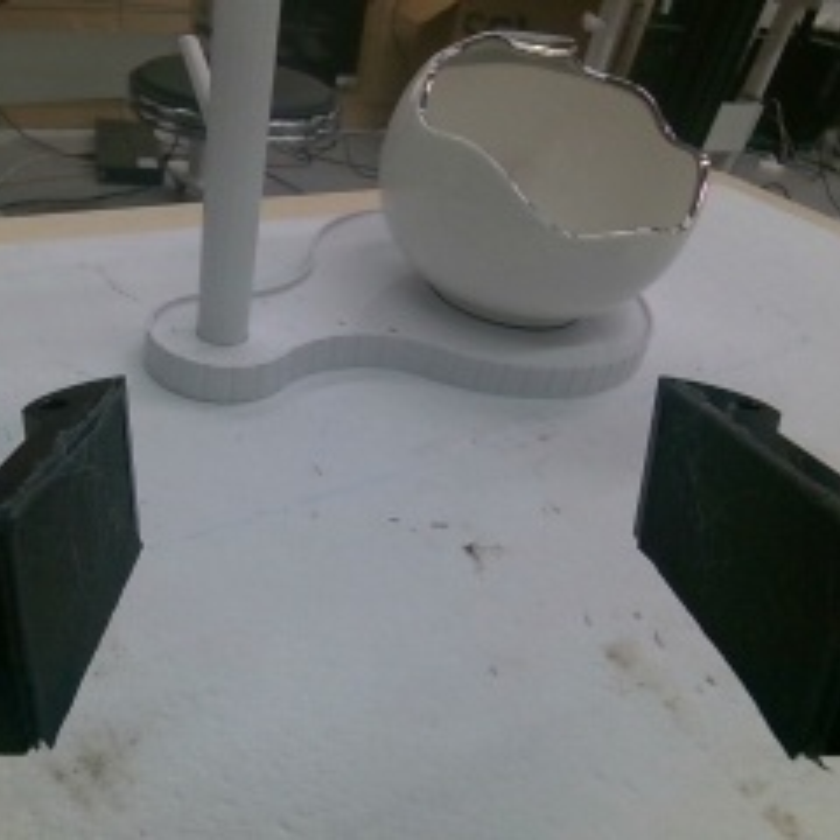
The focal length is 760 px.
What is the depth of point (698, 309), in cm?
41.4
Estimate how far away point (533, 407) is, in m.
0.310
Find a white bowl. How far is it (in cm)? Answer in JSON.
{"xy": [540, 176], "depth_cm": 37.3}
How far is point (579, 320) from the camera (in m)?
0.350
